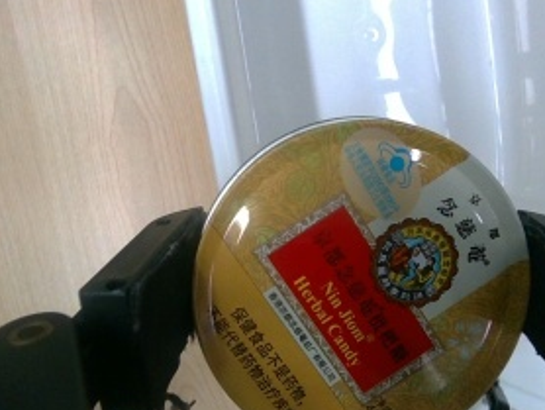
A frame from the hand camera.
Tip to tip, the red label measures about 3 cm.
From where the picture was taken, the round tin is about 8 cm away.
